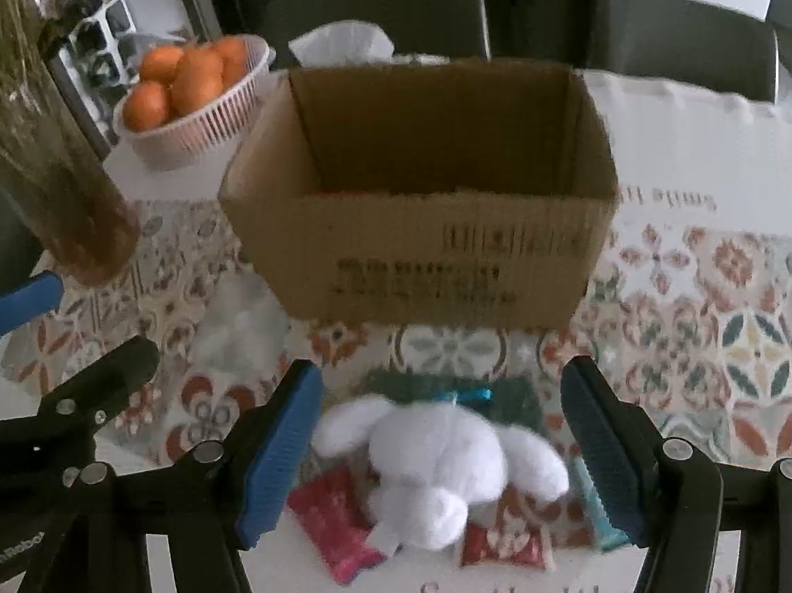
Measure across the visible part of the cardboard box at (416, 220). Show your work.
Real span: about 19.7 cm
Endpoints: (413, 322), (423, 67)
Span in the image = sqrt((423 - 413)^2 + (322 - 67)^2) = 255 px
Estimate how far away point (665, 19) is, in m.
0.55
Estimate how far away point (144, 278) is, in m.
0.39
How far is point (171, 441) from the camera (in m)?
0.28
